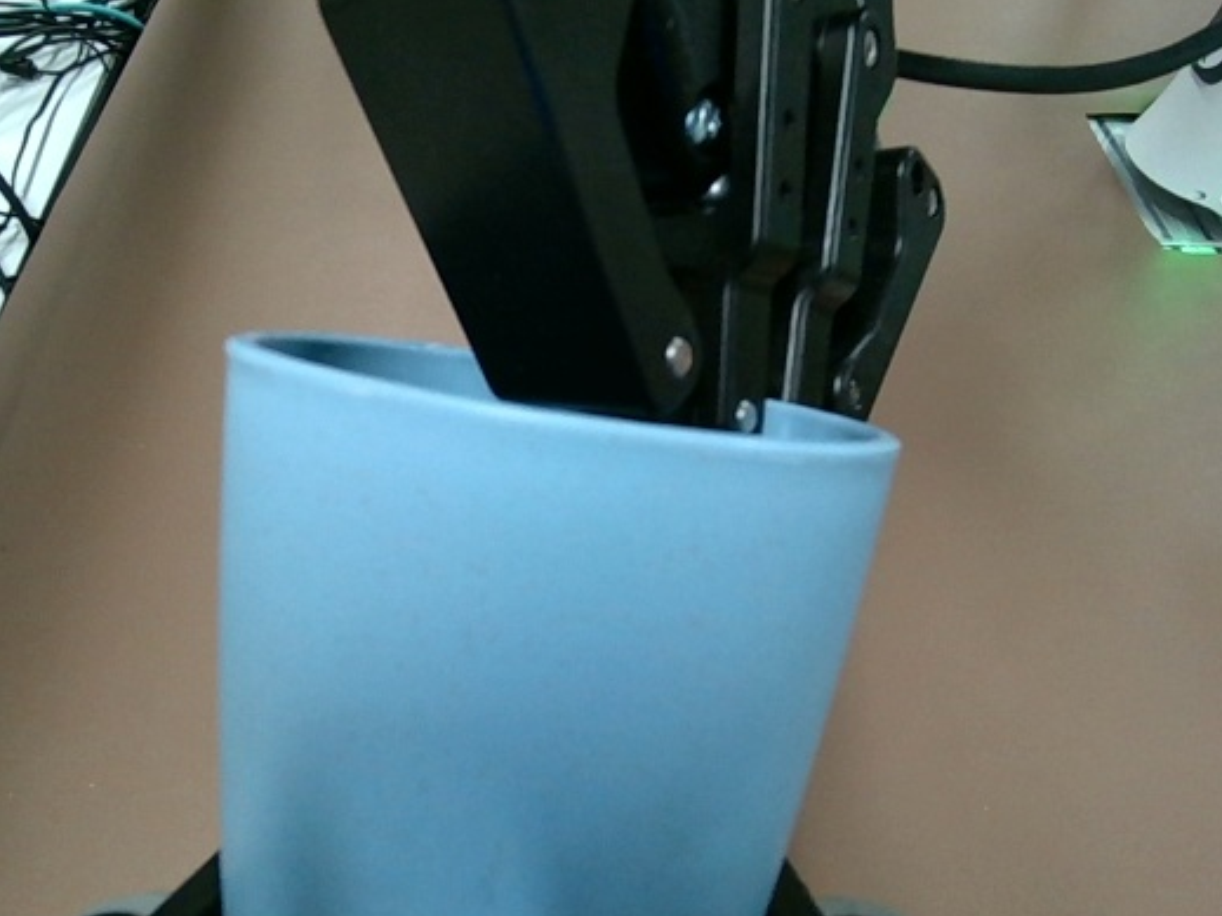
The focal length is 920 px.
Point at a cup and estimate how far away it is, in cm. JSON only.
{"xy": [538, 641], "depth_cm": 8.0}
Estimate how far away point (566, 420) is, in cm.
7.4
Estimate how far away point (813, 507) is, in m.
0.08
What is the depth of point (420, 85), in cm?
10.7
